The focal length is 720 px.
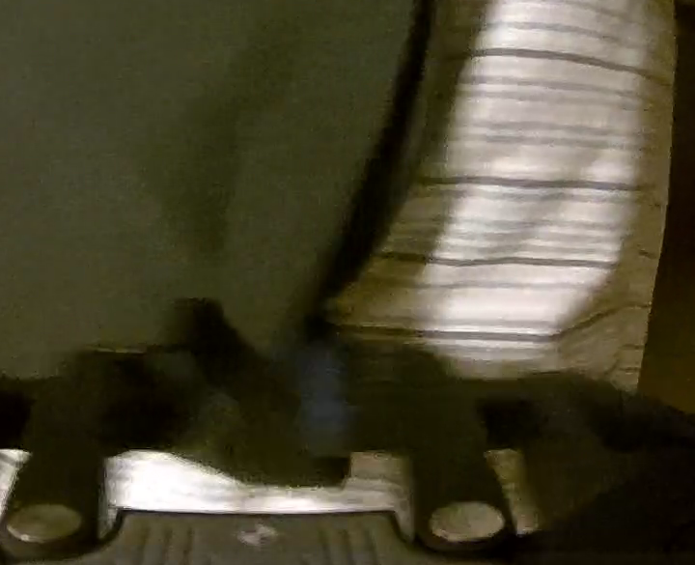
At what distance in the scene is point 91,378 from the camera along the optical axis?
0.100 metres

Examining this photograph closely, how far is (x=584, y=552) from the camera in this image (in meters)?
0.064

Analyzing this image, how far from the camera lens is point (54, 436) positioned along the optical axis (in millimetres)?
83

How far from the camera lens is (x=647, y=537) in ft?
0.212

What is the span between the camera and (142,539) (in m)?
0.065
